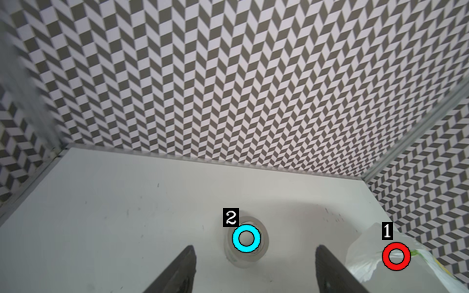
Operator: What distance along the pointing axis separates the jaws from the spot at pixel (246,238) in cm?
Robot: 23.6
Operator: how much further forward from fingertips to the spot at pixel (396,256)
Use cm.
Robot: 9.9
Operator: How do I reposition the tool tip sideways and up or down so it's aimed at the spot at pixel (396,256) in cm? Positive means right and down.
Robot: +23.1, +15.3
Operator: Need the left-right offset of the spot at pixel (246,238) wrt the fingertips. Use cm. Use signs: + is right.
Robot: -0.5
